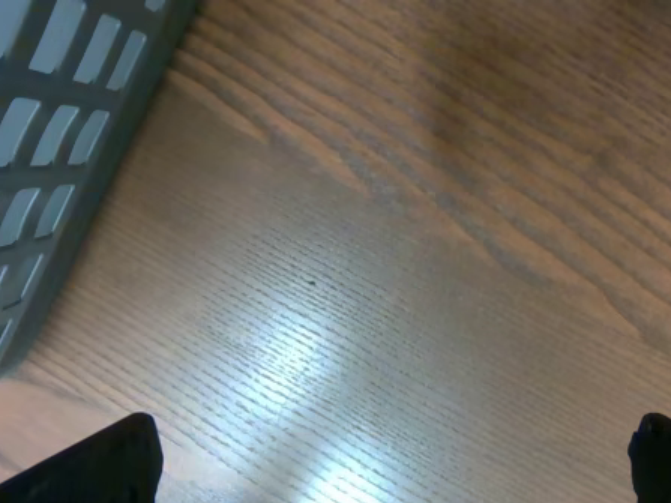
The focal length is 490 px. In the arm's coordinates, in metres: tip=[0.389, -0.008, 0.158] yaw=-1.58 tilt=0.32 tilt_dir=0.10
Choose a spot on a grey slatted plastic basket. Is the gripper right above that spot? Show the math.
Grey slatted plastic basket: pixel (35, 72)
Where the gripper would land: (400, 291)
Gap right in the picture ≈ -0.116 m
Gap up in the picture ≈ 0.087 m
Picture right, in the arm's axes = (cos(yaw), sin(yaw)) = (cos(-1.58), sin(-1.58)) = (-0.009, -1.000)
Picture up, in the arm's axes = (-sin(yaw), cos(yaw)) = (1.000, -0.009)
Move = gap right * picture right + gap up * picture up = -0.116 * (-0.009, -1.000) + 0.087 * (1.000, -0.009) = (0.088, 0.115) m
New position = tip + move = (0.389, -0.008) + (0.088, 0.115) = (0.477, 0.107) m
Length of the move = sqrt(0.088^2 + 0.115^2) = 0.145 m
Lined up (within 0.02 m)? 0.145 >= 0.02, so no
